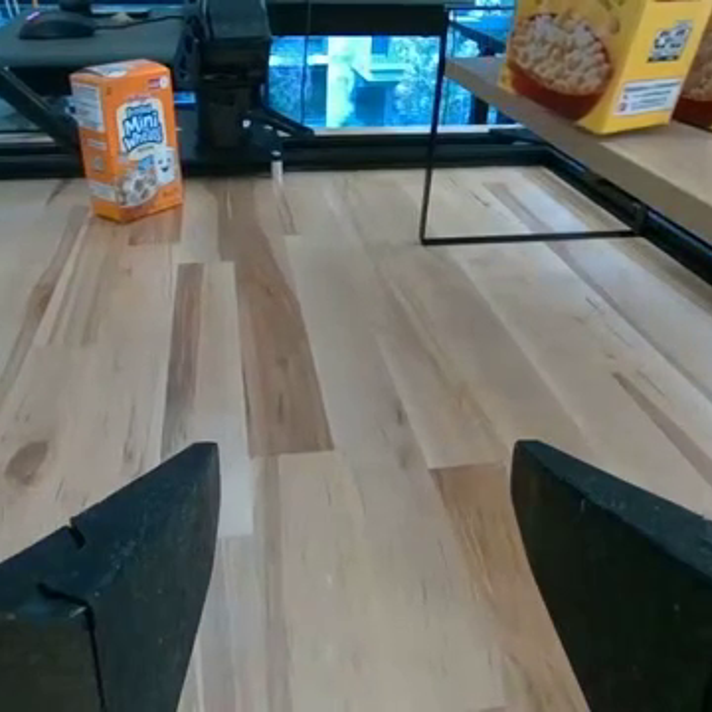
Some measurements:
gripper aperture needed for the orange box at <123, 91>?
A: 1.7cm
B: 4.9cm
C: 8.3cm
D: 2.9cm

C

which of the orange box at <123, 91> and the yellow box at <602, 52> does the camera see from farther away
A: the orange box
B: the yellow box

A

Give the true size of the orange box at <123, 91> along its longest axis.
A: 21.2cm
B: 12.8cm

B

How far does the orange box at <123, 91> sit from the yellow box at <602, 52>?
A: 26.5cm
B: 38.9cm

B

